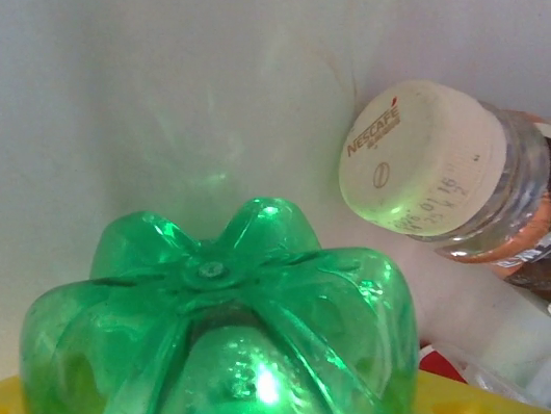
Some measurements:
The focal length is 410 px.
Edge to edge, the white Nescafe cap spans 1.3 inches.
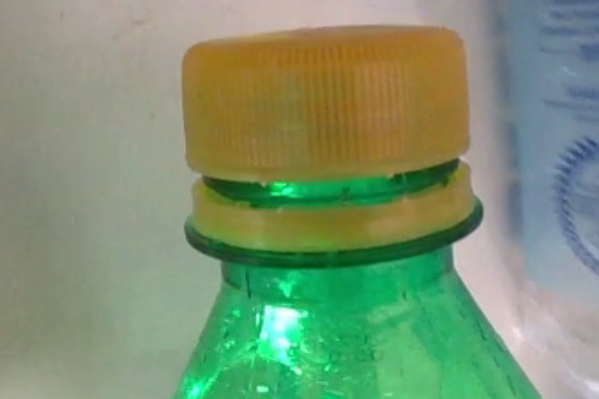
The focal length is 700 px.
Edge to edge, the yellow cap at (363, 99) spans 0.5 inches.
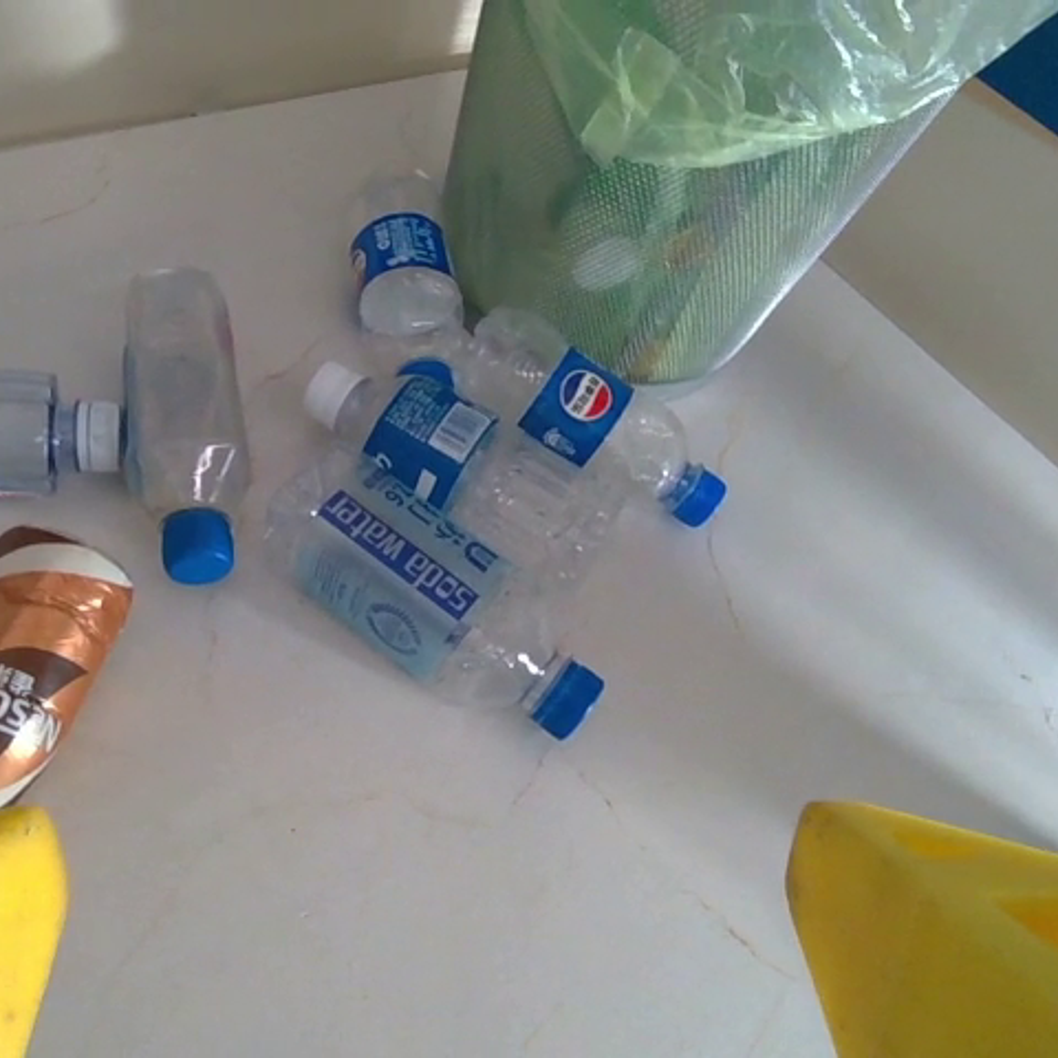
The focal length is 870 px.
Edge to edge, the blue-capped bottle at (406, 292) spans 2.1 inches.
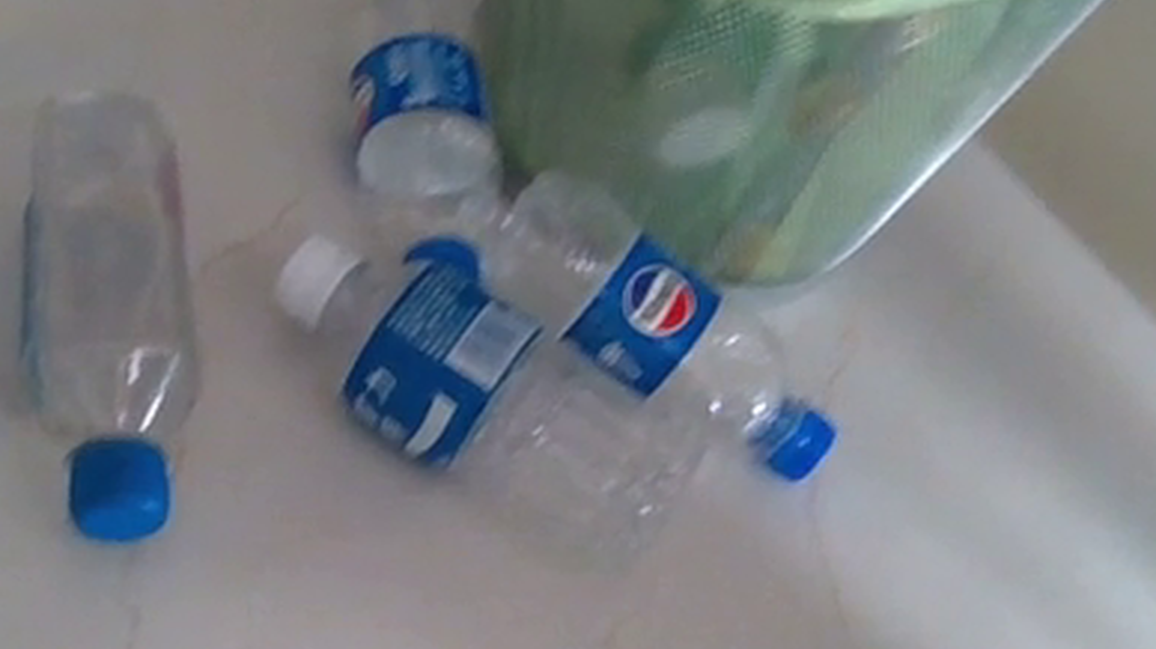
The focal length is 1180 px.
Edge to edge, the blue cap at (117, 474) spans 1.1 inches.
